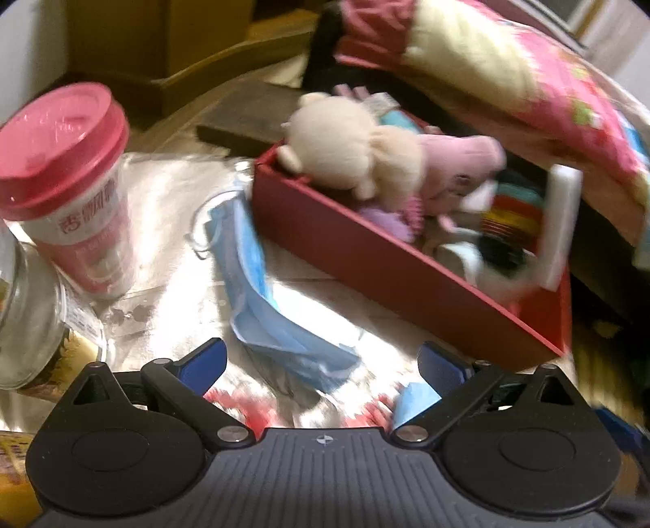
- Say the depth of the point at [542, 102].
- 28.2cm
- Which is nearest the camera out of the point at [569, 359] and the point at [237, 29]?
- the point at [569, 359]
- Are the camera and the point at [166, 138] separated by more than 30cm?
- yes
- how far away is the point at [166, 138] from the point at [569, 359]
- 86.1cm
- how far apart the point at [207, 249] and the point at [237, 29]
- 78.0cm
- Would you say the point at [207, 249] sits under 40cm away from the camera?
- yes
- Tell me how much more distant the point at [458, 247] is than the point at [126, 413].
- 16.5cm
